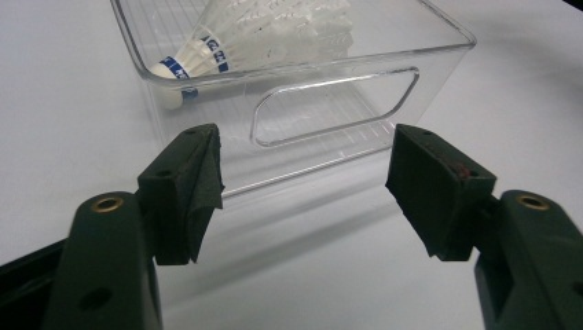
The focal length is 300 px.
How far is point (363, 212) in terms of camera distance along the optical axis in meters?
0.164

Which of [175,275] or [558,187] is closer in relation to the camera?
[175,275]

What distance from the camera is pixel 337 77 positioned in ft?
0.389

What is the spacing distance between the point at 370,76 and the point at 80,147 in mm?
150

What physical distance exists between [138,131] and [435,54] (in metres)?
0.160

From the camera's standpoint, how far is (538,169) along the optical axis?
0.217 metres

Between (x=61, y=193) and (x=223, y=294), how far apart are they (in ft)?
0.297

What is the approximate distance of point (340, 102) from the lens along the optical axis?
219 mm

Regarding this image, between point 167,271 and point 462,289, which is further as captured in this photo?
point 462,289

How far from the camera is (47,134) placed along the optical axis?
15.7 cm

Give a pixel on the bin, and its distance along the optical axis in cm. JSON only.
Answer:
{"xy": [330, 103], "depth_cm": 21.5}

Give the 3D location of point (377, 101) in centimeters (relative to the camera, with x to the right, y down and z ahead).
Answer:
(6.8, -4.9, 23.1)

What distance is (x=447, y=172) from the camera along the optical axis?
0.078 m

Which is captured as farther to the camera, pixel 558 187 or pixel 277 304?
pixel 558 187

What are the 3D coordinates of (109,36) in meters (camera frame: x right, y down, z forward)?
(-0.134, -0.095, 0.218)

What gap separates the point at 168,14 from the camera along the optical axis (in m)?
0.250

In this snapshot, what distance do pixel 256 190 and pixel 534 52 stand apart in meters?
0.392

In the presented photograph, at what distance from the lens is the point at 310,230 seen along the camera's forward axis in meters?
0.151
